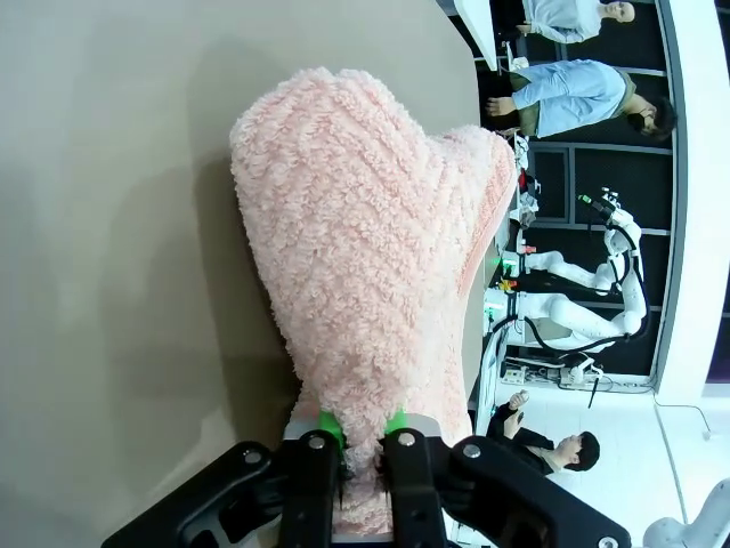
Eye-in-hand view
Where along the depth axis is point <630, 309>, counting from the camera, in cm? Approximately 148.1 centimetres.
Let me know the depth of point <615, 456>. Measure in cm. It's 314.7 centimetres away.
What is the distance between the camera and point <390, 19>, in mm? Point <390, 19> sits about 271 millimetres away.
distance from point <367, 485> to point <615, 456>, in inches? roughly 163.8 inches
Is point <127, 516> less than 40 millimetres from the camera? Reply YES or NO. NO
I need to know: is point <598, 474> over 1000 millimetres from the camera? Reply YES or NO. YES
